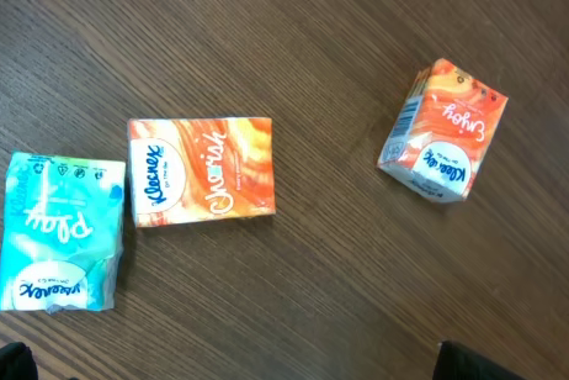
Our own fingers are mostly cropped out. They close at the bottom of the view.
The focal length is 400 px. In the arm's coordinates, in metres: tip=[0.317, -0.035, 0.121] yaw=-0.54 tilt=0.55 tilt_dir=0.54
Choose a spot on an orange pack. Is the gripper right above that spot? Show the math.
Orange pack: pixel (436, 146)
Spot straight below the gripper: (168, 287)
Gap right in the picture ≈ 0.151 m
Gap up in the picture ≈ 0.082 m
Picture right, in the arm's axes = (cos(yaw), sin(yaw)) = (cos(-0.54), sin(-0.54)) = (0.858, -0.514)
Picture up, in the arm's axes = (-sin(yaw), cos(yaw)) = (0.514, 0.858)
Move = gap right * picture right + gap up * picture up = 0.151 * (0.858, -0.514) + 0.082 * (0.514, 0.858) = (0.172, -0.007) m
New position = tip + move = (0.317, -0.035) + (0.172, -0.007) = (0.489, -0.042) m
Length of the move = sqrt(0.172^2 + (-0.007)^2) = 0.172 m
Lined up (within 0.02 m)? 0.172 >= 0.02, so no
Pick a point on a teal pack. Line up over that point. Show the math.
Teal pack: pixel (64, 190)
Spot straight below the gripper: (168, 287)
Gap right in the picture ≈ -0.050 m
Gap up in the picture ≈ 0.048 m
Picture right, in the arm's axes = (cos(yaw), sin(yaw)) = (cos(-0.54), sin(-0.54)) = (0.858, -0.514)
Picture up, in the arm's axes = (-sin(yaw), cos(yaw)) = (0.514, 0.858)
Move = gap right * picture right + gap up * picture up = -0.050 * (0.858, -0.514) + 0.048 * (0.514, 0.858) = (-0.018, 0.067) m
New position = tip + move = (0.317, -0.035) + (-0.018, 0.067) = (0.299, 0.032) m
Length of the move = sqrt((-0.018)^2 + 0.067^2) = 0.069 m
Lined up before moving (within 0.02 m)? 0.069 >= 0.02, so no
